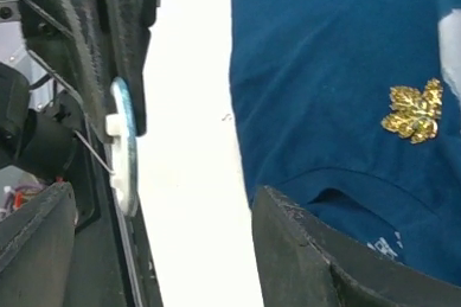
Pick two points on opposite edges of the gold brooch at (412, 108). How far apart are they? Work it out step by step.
True size ≈ 3.0 cm
Edge pixels: (391, 103), (439, 115)
Apparent size = √((439 − 391)² + (115 − 103)²) = 49 px
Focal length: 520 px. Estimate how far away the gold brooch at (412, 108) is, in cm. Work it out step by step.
Distance = focal length × true size / apparent size = 520 × 3.0 / 49 = 31.8 cm
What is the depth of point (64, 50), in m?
0.208
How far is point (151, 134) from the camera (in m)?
0.496
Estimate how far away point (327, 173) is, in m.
0.347
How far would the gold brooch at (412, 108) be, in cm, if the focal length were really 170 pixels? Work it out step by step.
Distance = focal length × true size / apparent size = 170 × 3.0 / 49 = 10.4 cm
